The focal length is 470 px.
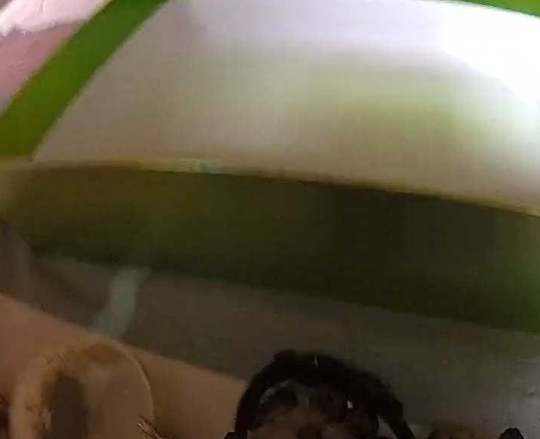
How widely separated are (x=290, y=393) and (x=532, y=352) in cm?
9.4

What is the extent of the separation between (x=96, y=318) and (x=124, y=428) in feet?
0.179

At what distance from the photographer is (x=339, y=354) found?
0.171 metres

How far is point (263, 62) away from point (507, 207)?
0.739ft

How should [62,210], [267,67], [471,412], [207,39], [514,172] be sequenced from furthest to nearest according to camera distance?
[207,39] > [267,67] > [514,172] > [62,210] > [471,412]

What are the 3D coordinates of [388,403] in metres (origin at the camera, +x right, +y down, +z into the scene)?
(0.036, 0.057, 0.134)

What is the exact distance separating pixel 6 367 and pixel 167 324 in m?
0.092

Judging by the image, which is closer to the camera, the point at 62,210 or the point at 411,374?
the point at 411,374

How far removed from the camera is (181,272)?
0.203 metres

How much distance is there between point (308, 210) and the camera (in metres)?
0.143

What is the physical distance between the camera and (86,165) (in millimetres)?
157

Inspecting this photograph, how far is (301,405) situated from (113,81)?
0.764 feet

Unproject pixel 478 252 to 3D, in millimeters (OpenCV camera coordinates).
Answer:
(63, 9, 133)

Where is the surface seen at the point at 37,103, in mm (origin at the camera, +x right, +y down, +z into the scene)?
(-126, -67, 224)

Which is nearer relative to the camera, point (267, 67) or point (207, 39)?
point (267, 67)

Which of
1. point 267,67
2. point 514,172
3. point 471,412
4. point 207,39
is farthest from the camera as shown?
point 207,39

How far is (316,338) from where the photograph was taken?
17.7 cm

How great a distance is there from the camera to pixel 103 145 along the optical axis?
28.0cm

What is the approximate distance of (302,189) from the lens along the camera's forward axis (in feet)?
0.445

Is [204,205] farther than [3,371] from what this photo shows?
No

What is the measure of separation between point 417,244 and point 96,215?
12.5 centimetres

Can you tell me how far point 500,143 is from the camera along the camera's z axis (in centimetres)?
22.7

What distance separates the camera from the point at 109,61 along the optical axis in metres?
0.274
